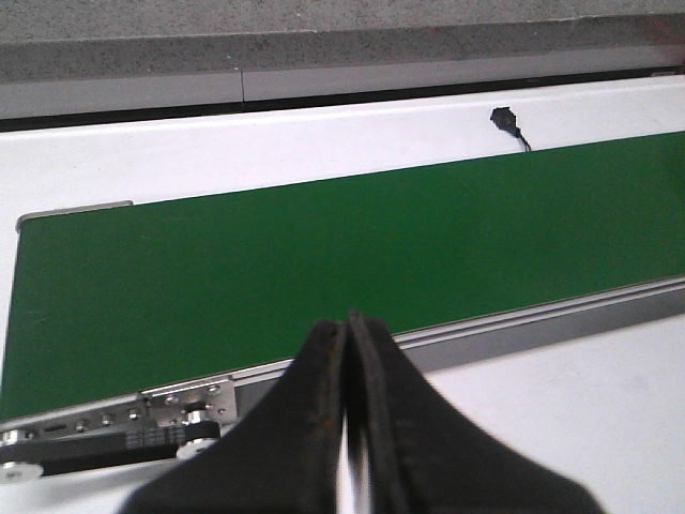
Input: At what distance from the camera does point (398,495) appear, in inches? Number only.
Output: 2.5
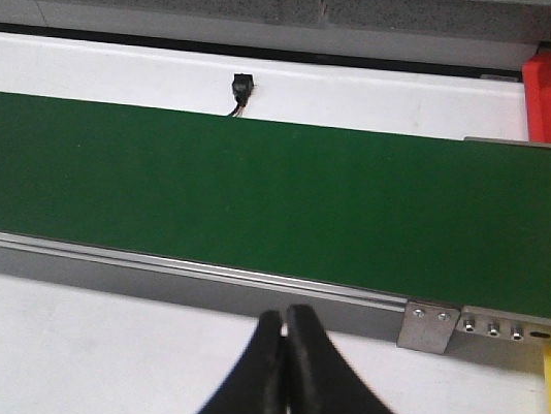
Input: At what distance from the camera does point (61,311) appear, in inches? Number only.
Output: 16.4
